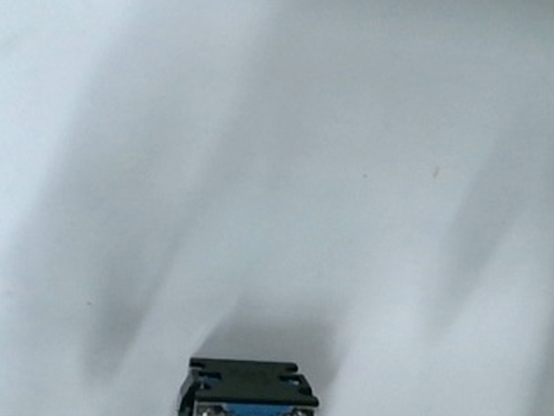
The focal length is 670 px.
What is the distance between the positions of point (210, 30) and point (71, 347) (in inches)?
3.78

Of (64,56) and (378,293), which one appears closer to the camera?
(64,56)

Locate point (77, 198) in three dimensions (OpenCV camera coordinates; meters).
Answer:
(-0.054, -0.003, 0.180)

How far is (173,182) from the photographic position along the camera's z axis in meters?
0.184

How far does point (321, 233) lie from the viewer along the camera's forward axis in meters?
0.194

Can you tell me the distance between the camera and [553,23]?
195 mm

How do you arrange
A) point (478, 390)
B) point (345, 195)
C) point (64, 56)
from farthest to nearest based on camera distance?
point (478, 390)
point (345, 195)
point (64, 56)

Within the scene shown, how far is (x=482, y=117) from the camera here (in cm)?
19.6

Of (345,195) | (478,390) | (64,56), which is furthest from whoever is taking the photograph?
(478,390)

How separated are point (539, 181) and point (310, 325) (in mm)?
81

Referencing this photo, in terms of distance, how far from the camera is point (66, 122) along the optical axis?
17.6cm

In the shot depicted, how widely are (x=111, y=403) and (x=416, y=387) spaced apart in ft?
0.307

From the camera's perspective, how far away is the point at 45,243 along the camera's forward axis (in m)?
0.181

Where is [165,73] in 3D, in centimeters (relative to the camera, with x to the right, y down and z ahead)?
(-3.0, -3.5, 17.8)

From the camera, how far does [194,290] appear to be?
19.0cm

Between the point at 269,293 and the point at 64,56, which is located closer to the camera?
the point at 64,56

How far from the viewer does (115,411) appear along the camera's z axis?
0.634ft

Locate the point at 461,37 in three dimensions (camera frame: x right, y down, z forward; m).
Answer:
(0.051, -0.048, 0.190)

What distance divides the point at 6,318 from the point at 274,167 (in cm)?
8.6

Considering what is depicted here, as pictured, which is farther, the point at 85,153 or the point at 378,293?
the point at 378,293

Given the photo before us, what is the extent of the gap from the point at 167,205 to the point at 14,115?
4.6cm

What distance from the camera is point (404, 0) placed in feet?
0.609

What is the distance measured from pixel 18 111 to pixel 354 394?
0.127m
